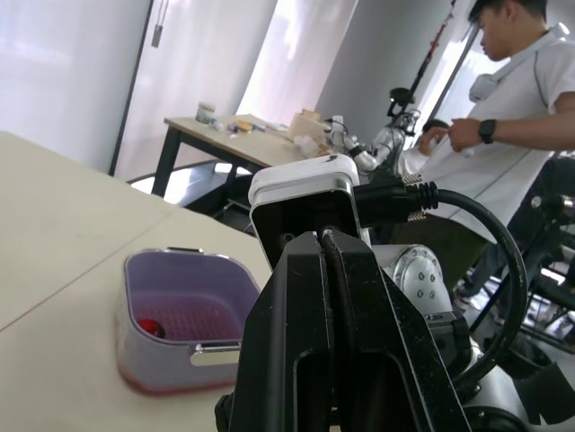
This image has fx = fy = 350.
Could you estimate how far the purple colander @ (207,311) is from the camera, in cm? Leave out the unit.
43
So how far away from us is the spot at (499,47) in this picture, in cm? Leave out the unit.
103
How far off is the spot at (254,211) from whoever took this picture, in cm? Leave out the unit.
14
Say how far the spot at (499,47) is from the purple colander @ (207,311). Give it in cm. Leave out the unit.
111
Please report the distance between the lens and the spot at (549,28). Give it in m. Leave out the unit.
1.01
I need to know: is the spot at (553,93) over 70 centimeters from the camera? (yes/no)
Yes
